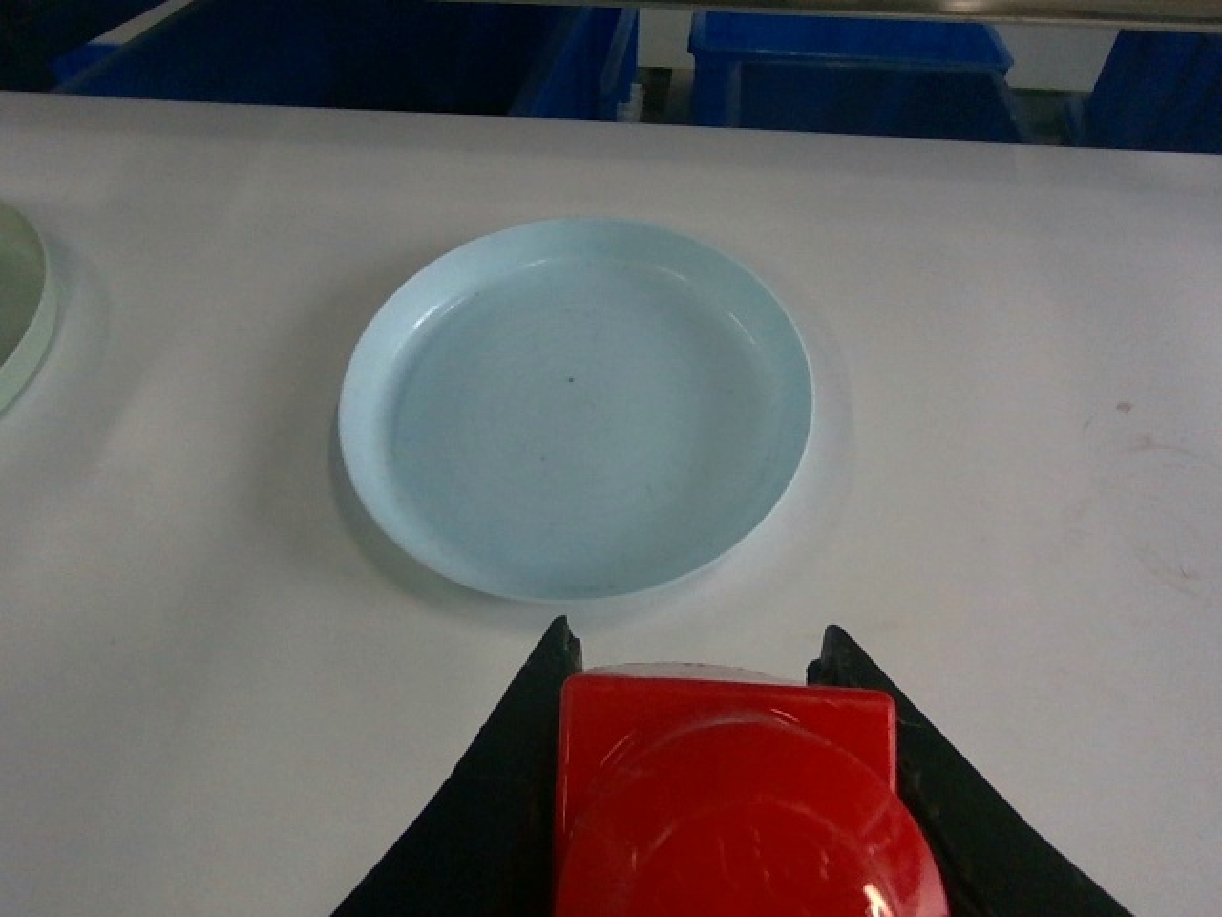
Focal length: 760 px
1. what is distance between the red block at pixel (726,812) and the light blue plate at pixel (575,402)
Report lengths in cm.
25.7 centimetres
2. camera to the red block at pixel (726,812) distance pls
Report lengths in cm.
6.2 centimetres
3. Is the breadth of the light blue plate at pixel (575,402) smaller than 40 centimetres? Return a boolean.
true
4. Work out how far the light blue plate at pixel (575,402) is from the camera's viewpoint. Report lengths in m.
0.311 metres
